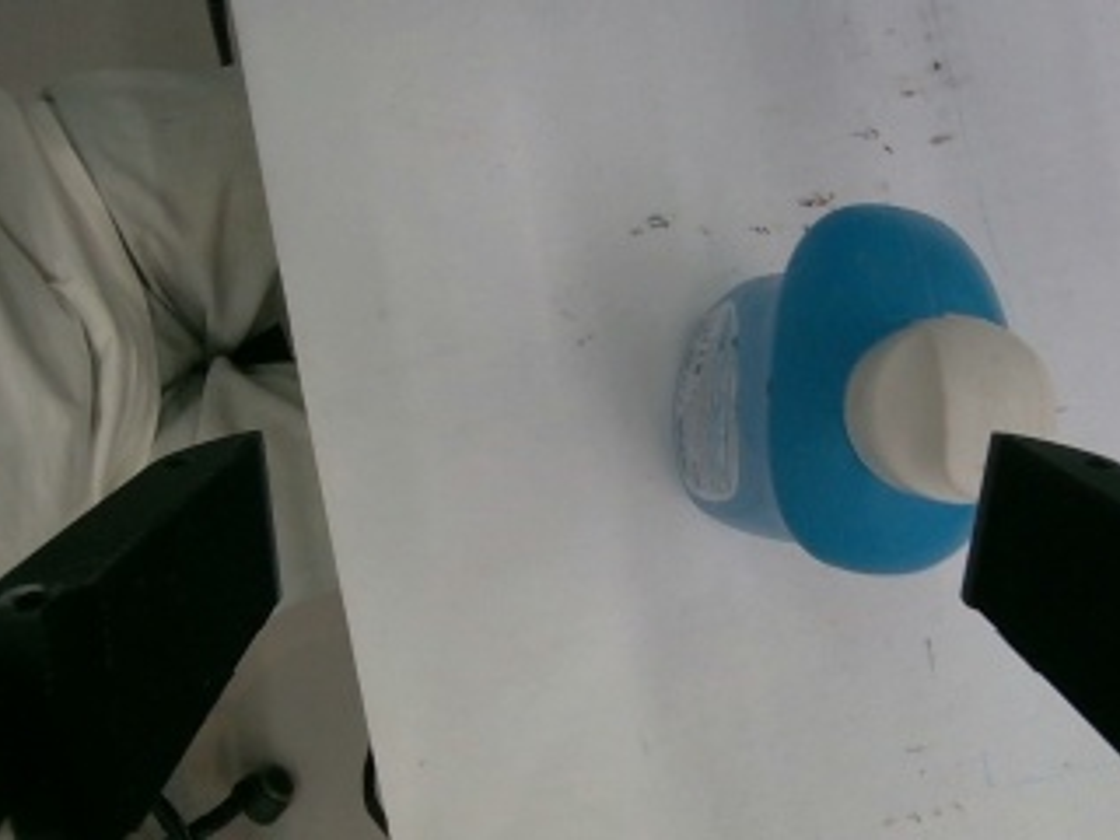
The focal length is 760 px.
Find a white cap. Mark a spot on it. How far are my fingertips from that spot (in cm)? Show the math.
Where the fingertips would meet: at (608, 463), depth: about 11.2 cm
White cap: at (950, 383), depth: about 12.5 cm
Ahead = object depth - fingertip depth = 12.5 - 11.2 = 1.3 cm
Right of the fingertips: about 5.8 cm
Down from the fingertips: about -1.2 cm
Total distance = sqrt(ahead^2 + right^2 + down^2) = sqrt(1.3^2 + 5.8^2 + (-1.2)^2) = 6.1 cm
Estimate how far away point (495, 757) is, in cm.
31.8
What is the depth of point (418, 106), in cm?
32.5
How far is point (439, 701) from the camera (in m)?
0.319
